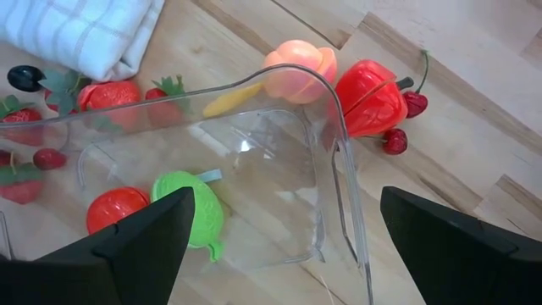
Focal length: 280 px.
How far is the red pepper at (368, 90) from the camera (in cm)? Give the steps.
Physical size ≈ 5.6 cm
Edge pixels: (360, 61), (381, 132)
Size in the image = √((381 − 360)² + (132 − 61)²) = 74 px
Depth = focal length × physical size ÷ size in the image = 280 × 5.6 ÷ 74 = 21.2 cm
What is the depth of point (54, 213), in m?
0.275
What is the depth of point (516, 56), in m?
0.240
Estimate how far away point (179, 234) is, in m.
0.090
